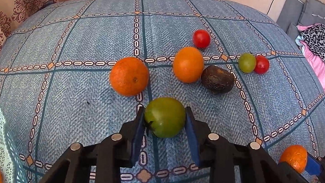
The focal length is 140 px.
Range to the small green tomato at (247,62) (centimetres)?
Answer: The depth is 16.7 centimetres.
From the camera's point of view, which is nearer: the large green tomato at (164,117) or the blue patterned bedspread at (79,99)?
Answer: That's the large green tomato.
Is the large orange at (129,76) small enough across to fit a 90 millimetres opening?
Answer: Yes
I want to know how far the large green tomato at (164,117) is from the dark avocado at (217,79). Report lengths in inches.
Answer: About 2.7 inches, straight-line.
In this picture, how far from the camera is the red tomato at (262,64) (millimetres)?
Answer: Approximately 169 millimetres.
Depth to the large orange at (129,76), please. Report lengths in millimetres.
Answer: About 121 millimetres from the camera.
